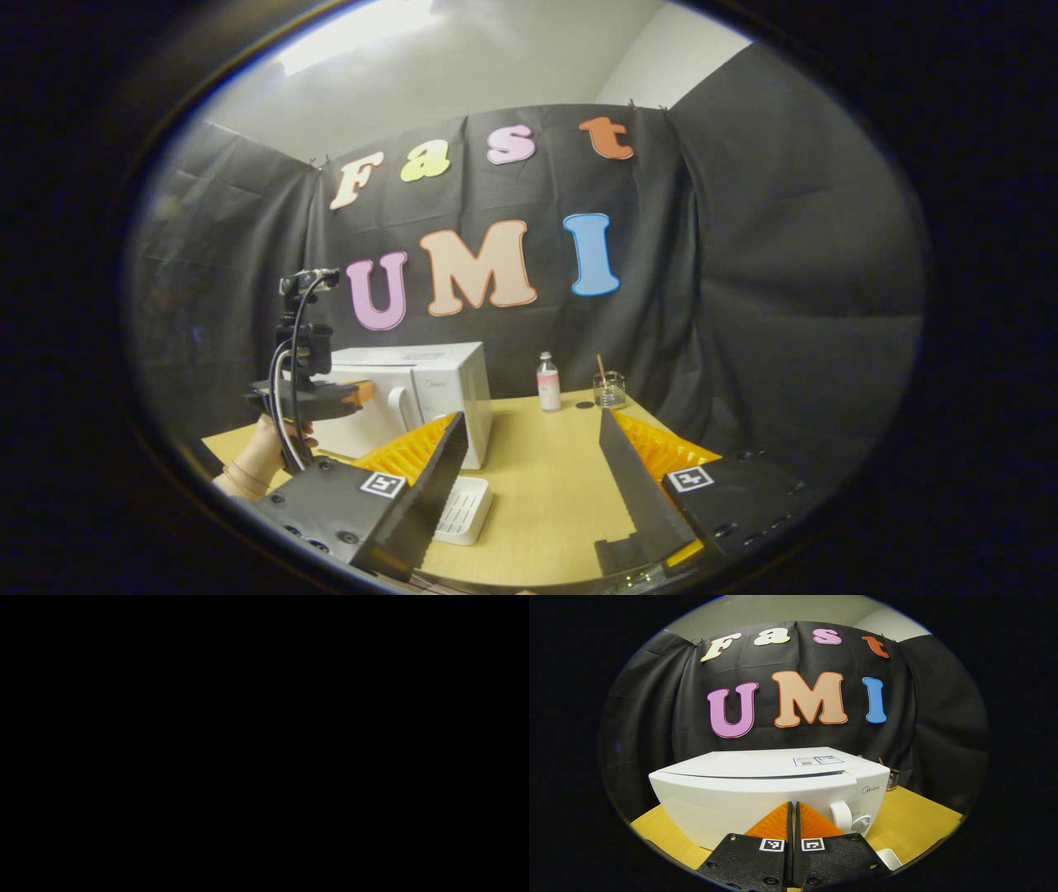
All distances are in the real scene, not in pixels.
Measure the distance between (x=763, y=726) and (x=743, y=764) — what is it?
390 millimetres

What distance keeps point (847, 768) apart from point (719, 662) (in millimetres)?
882

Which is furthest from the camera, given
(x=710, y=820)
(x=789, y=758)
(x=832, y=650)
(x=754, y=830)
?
(x=832, y=650)

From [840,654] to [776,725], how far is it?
606mm

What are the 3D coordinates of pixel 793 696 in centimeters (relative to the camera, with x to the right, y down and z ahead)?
(0.6, -25.6, 55.2)

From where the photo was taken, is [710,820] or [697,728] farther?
[697,728]

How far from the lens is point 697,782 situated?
0.433 ft

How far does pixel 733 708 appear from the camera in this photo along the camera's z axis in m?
0.583

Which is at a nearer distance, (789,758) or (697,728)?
(789,758)

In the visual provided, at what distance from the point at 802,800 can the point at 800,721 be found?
1.580 feet

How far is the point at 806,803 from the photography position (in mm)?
136

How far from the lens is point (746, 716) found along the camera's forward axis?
0.580 m

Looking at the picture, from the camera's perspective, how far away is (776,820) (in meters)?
0.097

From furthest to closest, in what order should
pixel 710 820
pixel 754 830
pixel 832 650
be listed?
pixel 832 650
pixel 710 820
pixel 754 830

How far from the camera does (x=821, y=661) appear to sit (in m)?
0.543

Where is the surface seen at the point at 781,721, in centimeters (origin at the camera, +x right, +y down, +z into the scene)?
(-4.7, -12.6, 57.1)

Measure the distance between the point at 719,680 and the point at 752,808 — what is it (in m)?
0.743

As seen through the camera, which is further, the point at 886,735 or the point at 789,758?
the point at 886,735

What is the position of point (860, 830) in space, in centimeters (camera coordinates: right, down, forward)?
(10.7, 15.2, 14.7)

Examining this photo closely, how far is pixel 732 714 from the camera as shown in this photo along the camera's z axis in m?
0.588

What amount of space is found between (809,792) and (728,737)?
58.0cm

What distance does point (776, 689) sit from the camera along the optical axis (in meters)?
0.559

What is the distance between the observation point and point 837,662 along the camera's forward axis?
54.5 centimetres
